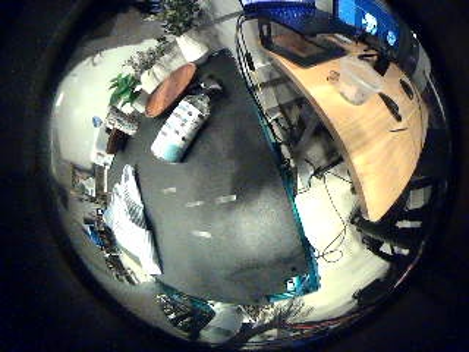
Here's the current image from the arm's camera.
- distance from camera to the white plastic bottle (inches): 7.4
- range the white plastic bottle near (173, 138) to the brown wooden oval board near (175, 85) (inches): 10.2
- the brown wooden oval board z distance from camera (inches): 12.0
